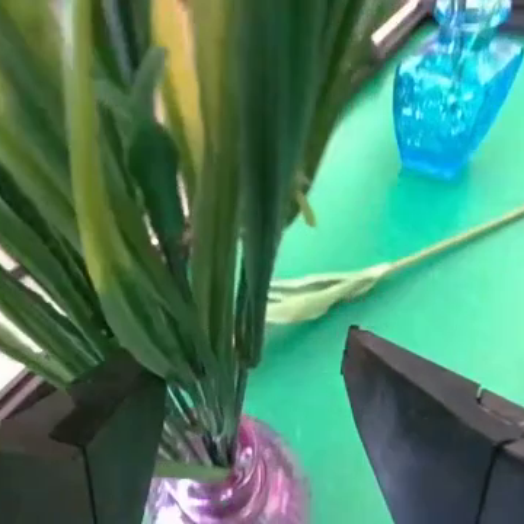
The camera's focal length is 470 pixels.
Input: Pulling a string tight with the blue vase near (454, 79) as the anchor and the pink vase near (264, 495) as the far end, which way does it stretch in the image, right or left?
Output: left
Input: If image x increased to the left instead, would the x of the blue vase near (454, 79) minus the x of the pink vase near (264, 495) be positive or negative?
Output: negative
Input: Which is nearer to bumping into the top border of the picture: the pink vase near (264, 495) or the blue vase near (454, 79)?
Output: the blue vase
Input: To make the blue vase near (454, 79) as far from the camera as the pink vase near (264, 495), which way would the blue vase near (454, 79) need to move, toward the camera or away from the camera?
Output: toward the camera
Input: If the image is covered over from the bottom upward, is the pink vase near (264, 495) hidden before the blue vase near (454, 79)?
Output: yes
